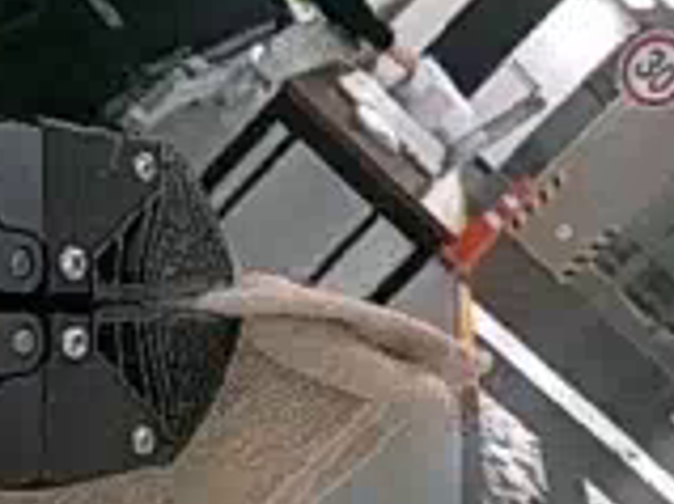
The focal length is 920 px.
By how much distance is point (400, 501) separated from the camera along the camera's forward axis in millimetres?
2888

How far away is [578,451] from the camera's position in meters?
4.676

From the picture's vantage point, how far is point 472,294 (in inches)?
225.46

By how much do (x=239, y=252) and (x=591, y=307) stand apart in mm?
5474

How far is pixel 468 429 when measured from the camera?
3.810 meters

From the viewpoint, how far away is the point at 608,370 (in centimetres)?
699.3

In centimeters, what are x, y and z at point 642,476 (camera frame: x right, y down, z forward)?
(183.7, 136.6, 529.4)

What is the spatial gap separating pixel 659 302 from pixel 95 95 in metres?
7.325

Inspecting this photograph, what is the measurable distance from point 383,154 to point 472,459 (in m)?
2.332

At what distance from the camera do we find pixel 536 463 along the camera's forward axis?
13.226 ft

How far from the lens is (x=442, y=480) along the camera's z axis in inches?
126.82

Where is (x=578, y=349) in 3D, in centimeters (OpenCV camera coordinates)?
(182.9, 73.9, 677.8)

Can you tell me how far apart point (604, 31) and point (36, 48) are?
813.0cm

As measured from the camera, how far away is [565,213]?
7.639 metres

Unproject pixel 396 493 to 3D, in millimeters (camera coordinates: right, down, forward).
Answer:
(191, 760, 2892)

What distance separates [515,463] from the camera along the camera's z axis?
3.852m

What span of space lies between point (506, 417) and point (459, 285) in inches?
57.02

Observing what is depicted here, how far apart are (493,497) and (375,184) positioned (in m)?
2.301
